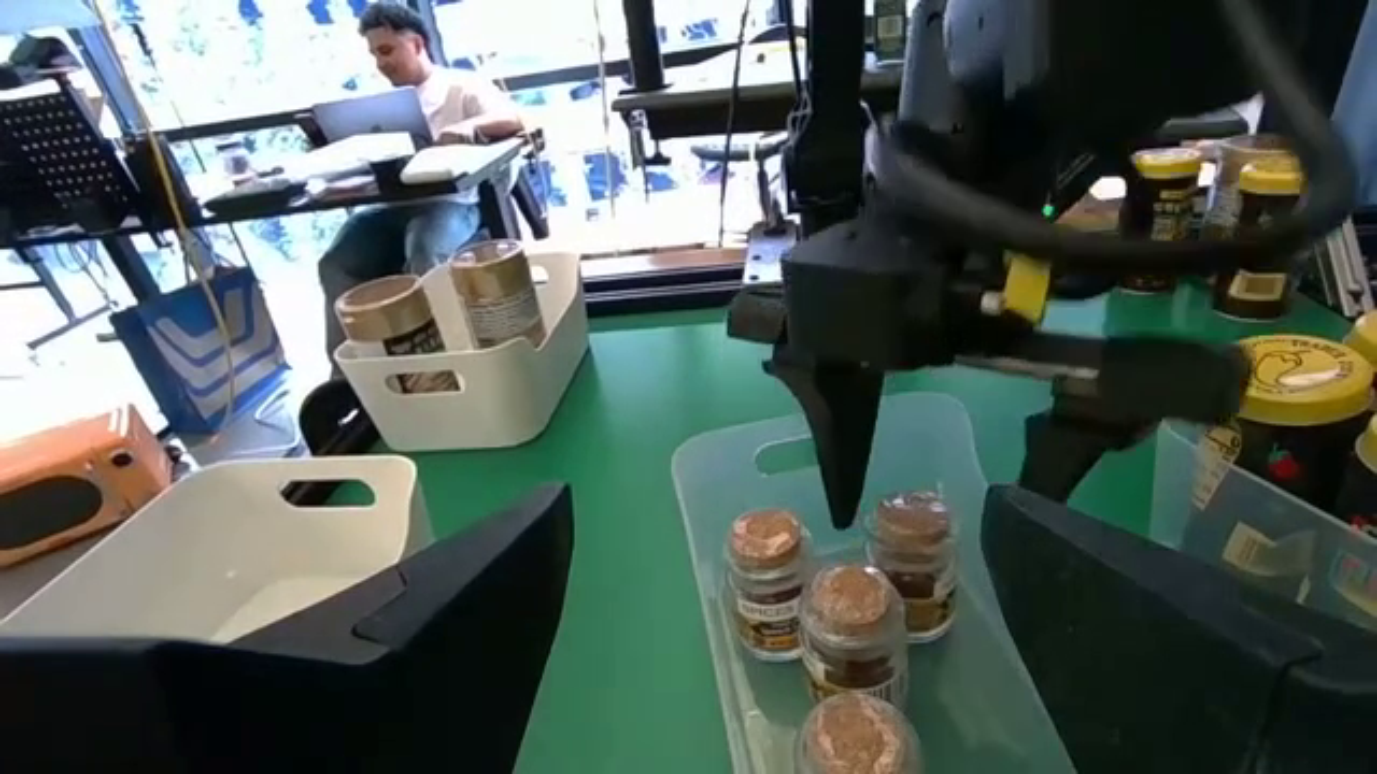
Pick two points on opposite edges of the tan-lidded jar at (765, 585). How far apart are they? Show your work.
Actual size ≈ 6.5 cm
Endpoints: (765, 510), (765, 658)
Apparent size = 658 − 510 = 148 px
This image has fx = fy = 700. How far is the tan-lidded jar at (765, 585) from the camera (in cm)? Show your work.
Distance from the camera = focal length × actual size / apparent size = 700 × 6.5 / 148 = 30.7 cm
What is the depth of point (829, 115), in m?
0.584
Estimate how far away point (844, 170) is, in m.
0.609
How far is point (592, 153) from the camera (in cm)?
322.1
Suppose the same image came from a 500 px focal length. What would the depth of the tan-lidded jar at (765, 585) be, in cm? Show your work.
Distance from the camera = focal length × actual size / apparent size = 500 × 6.5 / 148 = 22.0 cm
